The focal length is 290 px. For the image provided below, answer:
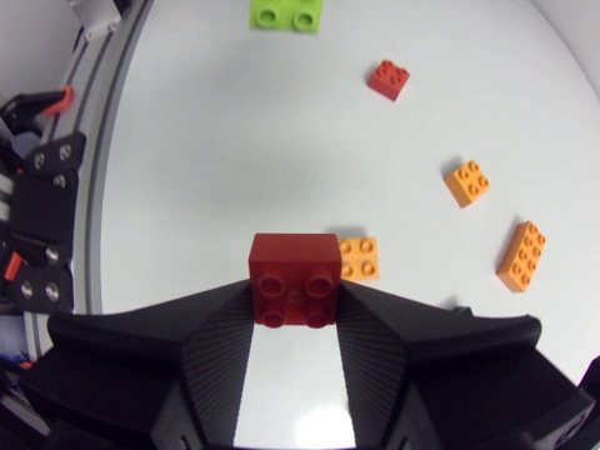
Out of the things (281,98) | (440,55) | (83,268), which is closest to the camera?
(83,268)

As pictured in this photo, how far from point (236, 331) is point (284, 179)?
16.5 cm

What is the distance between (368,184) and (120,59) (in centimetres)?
30.1

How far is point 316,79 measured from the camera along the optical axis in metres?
0.254

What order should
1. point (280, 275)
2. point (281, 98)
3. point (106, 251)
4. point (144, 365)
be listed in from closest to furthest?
1. point (144, 365)
2. point (280, 275)
3. point (106, 251)
4. point (281, 98)

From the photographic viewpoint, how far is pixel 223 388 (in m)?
0.063

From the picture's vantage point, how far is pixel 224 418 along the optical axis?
2.48 inches

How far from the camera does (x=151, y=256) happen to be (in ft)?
0.692

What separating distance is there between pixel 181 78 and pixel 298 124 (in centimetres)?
13.9

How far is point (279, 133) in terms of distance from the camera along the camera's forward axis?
0.783 feet

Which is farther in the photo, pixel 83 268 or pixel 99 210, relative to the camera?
pixel 99 210

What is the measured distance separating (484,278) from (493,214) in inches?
2.47

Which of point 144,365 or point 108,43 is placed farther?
point 108,43

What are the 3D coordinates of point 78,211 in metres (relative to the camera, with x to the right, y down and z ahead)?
(-0.181, -0.008, 0.181)

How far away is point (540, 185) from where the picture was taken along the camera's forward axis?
9.40 inches

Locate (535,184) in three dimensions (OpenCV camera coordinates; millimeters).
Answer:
(267, -42, 239)

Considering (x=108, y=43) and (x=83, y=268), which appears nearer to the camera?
(x=83, y=268)

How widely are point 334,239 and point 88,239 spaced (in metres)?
0.213

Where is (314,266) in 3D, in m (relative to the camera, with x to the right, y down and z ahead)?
(0.005, 0.015, 0.100)

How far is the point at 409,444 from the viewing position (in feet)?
0.117

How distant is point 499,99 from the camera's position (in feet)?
0.864

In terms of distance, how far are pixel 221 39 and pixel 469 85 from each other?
0.969 feet

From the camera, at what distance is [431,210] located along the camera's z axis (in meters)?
0.227
